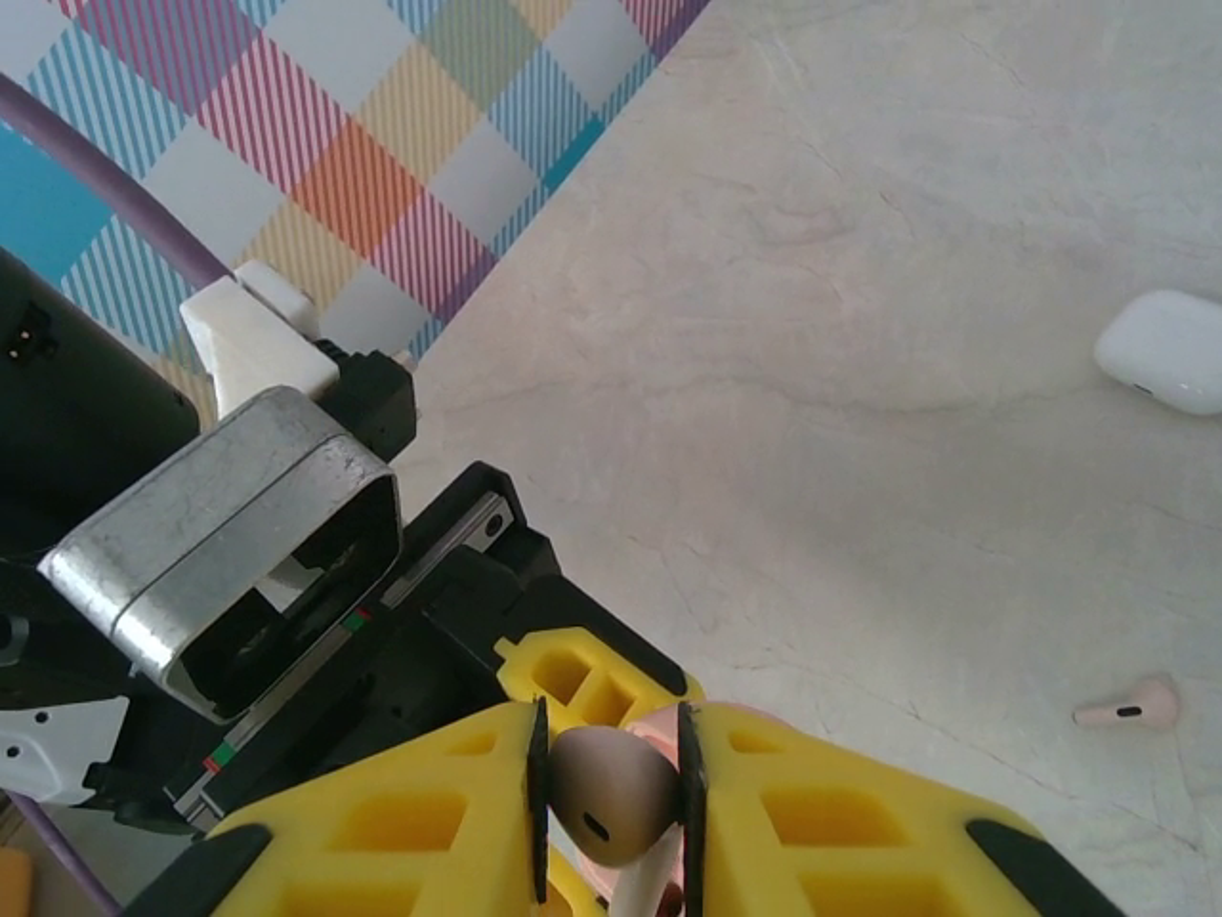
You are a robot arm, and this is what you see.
where is the earbud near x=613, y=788 relative to the camera? answer as x, y, z in inches, using x right, y down, z forward.
(0.1, 1.4, 3.3)
